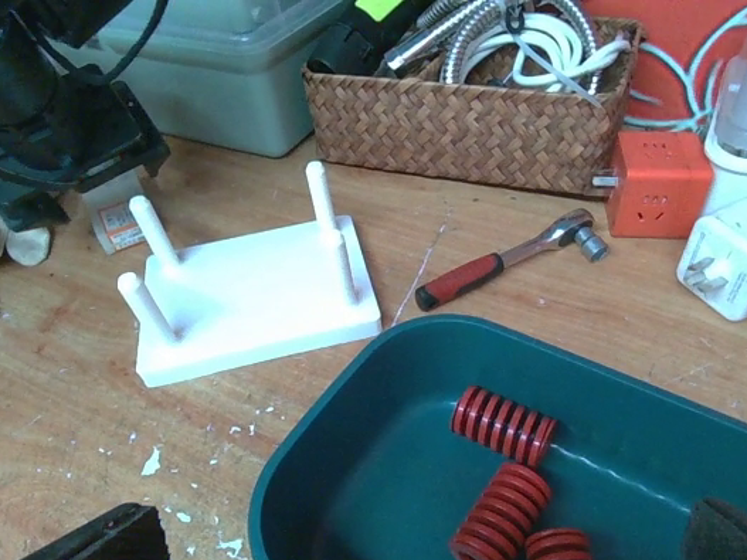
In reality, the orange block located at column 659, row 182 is 0.064 m wide.
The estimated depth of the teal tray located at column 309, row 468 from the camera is 0.262 m.
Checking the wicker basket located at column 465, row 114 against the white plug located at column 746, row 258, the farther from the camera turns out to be the wicker basket.
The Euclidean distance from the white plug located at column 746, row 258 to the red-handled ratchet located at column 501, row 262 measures 0.152 m.
